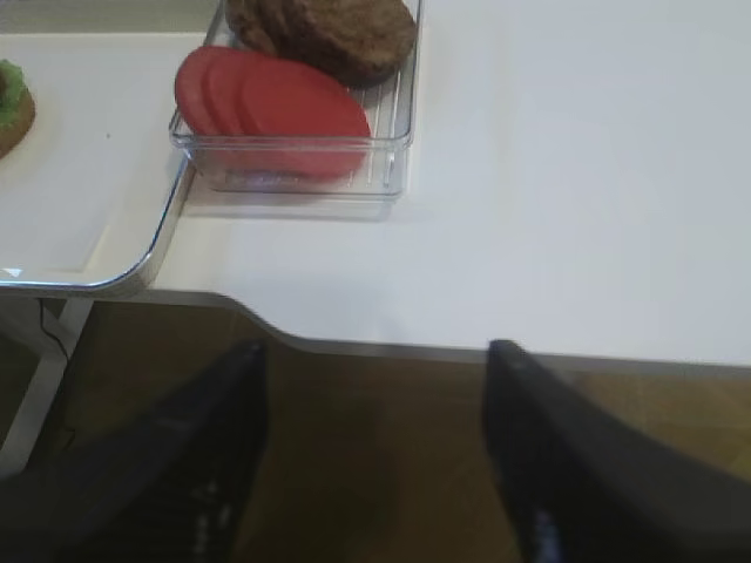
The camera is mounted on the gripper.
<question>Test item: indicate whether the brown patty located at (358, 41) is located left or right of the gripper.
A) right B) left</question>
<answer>B</answer>
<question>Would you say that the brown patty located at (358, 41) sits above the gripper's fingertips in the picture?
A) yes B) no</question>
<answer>A</answer>
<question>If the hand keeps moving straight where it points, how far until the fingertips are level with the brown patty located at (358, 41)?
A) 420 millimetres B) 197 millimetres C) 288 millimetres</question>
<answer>C</answer>
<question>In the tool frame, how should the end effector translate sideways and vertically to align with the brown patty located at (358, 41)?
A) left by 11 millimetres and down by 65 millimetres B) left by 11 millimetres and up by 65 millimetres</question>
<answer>B</answer>
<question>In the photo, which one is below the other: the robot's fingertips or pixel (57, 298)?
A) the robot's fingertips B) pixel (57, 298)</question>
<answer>A</answer>
